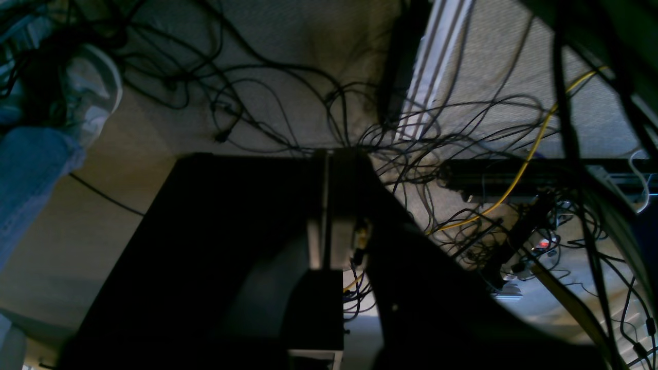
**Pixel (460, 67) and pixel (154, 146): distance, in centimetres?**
~83.3cm

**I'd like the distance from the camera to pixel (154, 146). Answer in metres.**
~0.800m

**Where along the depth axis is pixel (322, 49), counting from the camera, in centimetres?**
~58.3cm

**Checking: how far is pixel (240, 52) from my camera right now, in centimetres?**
~59.7cm

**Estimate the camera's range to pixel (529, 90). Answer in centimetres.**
~65.1cm

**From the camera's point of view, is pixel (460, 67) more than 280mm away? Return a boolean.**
True

